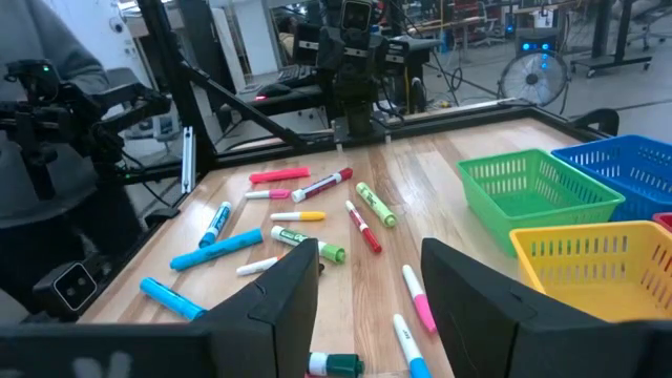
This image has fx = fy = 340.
Assess: does a 50 centimetres forward motion of the gripper take the fingertips past the blue-capped marker seen at [250, 237]? (yes/no)
yes
Suppose the gripper doesn't move. Would the blue-capped marker seen at [250, 237] need to move left to come in line with it? (yes/no)
no
Is the green marker seen at [389, 218] to the right or left of the gripper in the image?
right
Straight-line distance from the fingertips of the gripper to the red marker seen at [355, 216]: greater than 90 centimetres? (yes/no)
no
